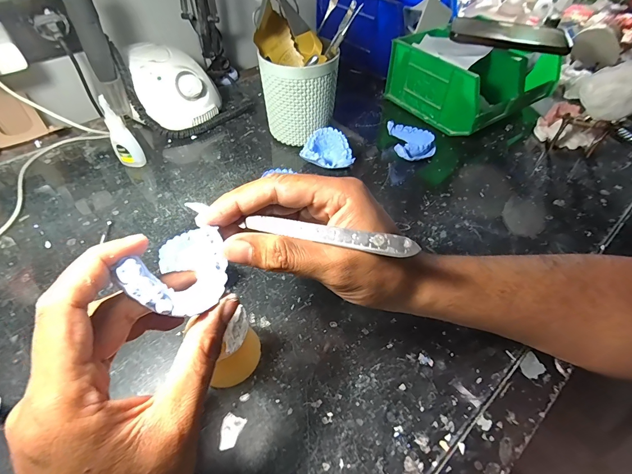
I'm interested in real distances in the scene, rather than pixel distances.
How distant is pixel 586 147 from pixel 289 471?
526 mm

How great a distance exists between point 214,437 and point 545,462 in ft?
3.660

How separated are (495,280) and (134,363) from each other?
0.282 meters

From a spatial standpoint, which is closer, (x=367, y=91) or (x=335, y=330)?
(x=335, y=330)

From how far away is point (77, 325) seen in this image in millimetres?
137

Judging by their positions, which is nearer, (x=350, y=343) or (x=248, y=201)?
(x=248, y=201)

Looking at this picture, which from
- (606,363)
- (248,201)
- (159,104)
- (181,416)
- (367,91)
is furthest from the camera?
(367,91)

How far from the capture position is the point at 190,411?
15.4 centimetres

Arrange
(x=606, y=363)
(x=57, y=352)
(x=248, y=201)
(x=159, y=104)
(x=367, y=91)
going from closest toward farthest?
(x=57, y=352) < (x=248, y=201) < (x=606, y=363) < (x=159, y=104) < (x=367, y=91)

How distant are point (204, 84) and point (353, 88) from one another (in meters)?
0.253

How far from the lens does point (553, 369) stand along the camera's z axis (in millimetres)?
262

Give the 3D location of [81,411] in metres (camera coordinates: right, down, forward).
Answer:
(-0.092, 0.069, 0.128)

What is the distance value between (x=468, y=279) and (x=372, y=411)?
0.394ft

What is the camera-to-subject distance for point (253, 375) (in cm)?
25.7

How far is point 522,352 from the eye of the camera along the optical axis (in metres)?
0.271

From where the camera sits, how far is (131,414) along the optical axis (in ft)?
0.473

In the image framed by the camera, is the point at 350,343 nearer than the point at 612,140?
Yes

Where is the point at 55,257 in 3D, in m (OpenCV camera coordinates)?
(-0.260, 0.020, 0.327)

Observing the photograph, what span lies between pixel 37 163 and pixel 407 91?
517 millimetres

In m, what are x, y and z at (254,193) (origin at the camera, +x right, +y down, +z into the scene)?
(-0.035, -0.025, 0.186)

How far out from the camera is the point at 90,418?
0.130 meters

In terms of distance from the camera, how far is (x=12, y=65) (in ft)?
1.223

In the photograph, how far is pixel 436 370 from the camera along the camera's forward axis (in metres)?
0.262
